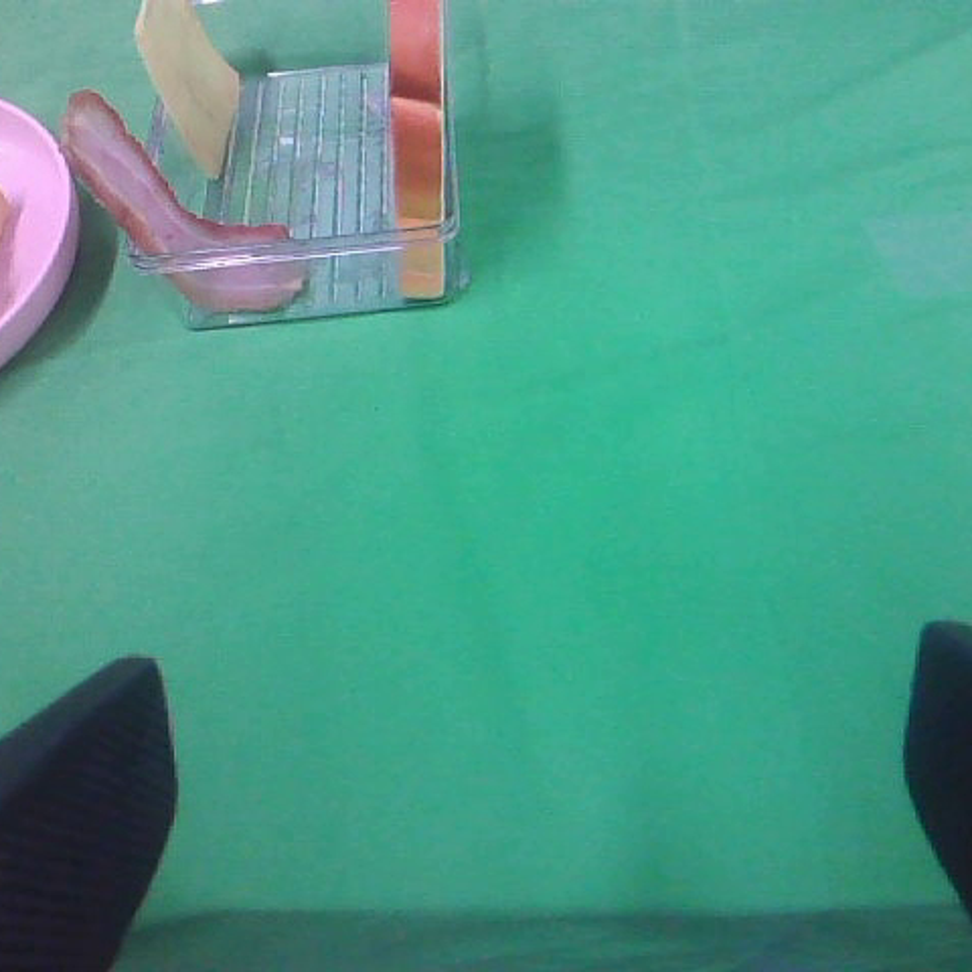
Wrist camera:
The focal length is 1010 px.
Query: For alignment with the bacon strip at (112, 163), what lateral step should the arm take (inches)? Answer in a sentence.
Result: Relative to the jaws, the side-to-side position of the bacon strip at (112, 163) is 5.9 in to the left.
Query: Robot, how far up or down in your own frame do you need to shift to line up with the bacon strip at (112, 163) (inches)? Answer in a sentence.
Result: From the hand camera's perspective, the bacon strip at (112, 163) is offset from the gripper centerline by 1.4 in up.
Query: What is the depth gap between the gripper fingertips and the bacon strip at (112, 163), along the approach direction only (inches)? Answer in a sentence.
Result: The approach depth from the fingertips to the bacon strip at (112, 163) is about 12.0 in.
